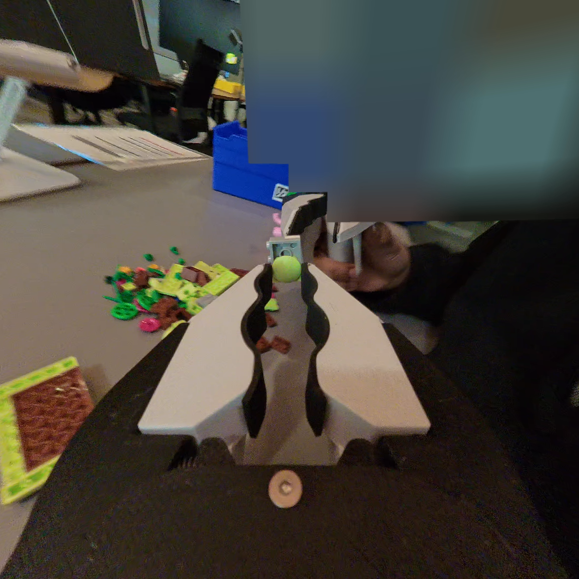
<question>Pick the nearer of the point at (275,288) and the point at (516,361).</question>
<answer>The point at (516,361)</answer>
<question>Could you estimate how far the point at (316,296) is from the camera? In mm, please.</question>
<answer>108mm</answer>
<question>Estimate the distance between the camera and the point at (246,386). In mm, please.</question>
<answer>73mm</answer>
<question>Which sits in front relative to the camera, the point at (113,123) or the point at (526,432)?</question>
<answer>The point at (526,432)</answer>
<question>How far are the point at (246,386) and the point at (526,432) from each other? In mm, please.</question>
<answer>196mm</answer>
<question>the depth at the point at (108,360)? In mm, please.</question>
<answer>197mm</answer>
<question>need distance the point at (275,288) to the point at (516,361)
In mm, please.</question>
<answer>222mm</answer>
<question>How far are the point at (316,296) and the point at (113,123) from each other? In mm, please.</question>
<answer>3721mm</answer>
